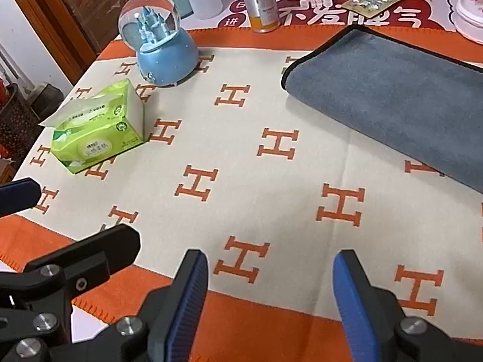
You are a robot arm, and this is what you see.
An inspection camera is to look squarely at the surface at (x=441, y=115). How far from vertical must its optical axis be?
6°
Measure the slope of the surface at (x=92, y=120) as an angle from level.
12°
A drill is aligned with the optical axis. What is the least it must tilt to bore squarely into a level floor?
38°
